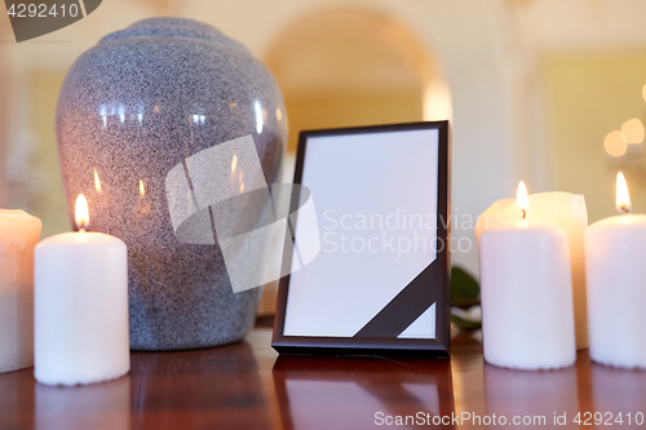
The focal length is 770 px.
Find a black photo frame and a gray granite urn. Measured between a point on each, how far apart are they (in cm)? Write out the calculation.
Black photo frame: pixel (375, 271), depth: about 60.0 cm
Gray granite urn: pixel (155, 137), depth: about 61.3 cm
Offset in the image plane: about 20.3 cm
Depth offset = 61.3 - 60.0 = 1.3 cm
Straight-line distance = sqrt(offset in the image plane^2 + depth offset^2) = sqrt(20.3^2 + 1.3^2) = 20.3 cm
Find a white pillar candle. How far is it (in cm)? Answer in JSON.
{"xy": [80, 306], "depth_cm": 52.9}
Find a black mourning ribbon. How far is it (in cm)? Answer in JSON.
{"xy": [403, 306], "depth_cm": 57.9}
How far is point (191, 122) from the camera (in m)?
0.61
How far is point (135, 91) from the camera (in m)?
0.61
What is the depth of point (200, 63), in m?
0.63
